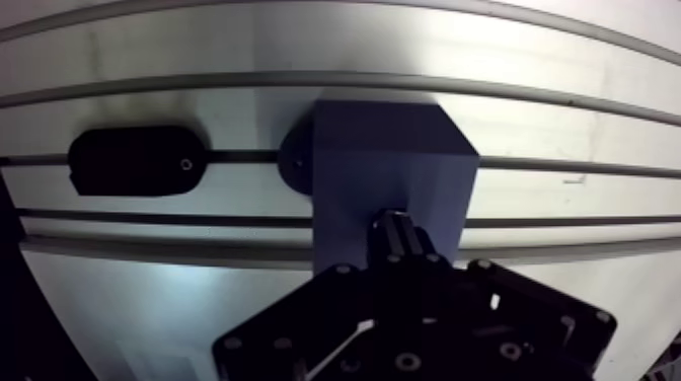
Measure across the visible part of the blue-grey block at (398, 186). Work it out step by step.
True span ≈ 7.3 cm
Edge pixels: (313, 186), (471, 186)
Span in the image = 471 - 313 = 158 px
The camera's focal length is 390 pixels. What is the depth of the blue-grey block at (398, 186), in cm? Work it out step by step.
Depth = focal length · true span / span in the image = 390 · 7.3 / 158 = 18.0 cm
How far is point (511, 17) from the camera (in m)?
0.20
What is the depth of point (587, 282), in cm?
29.2
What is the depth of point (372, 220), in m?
0.18
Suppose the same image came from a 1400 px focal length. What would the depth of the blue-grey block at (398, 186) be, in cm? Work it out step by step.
Depth = focal length · true span / span in the image = 1400 · 7.3 / 158 = 64.7 cm
